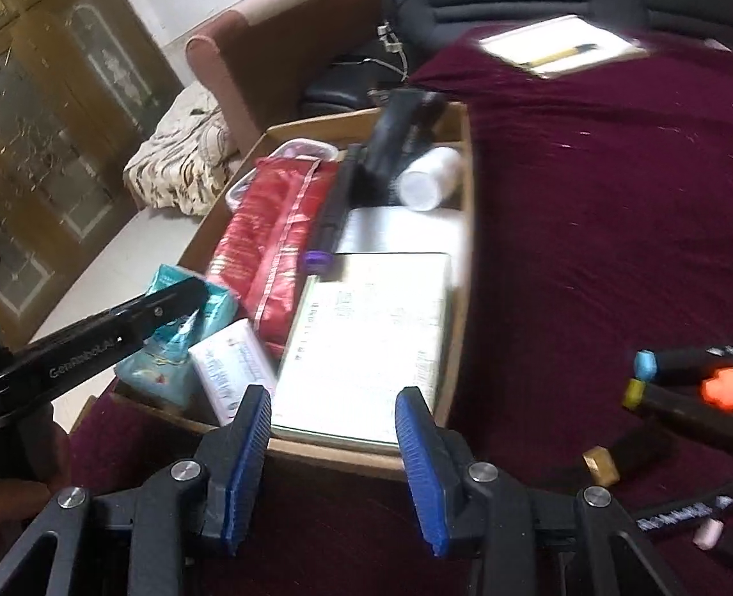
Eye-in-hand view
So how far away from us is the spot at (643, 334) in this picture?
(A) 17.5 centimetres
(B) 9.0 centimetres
A
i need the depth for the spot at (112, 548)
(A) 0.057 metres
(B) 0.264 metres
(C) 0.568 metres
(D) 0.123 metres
A
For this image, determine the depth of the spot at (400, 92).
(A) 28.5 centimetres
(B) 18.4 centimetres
A
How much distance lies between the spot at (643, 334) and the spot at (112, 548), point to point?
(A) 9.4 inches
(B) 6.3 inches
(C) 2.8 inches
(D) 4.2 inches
A
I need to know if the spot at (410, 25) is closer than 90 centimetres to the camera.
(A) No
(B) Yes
A
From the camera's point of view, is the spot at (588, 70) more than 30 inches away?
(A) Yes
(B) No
B
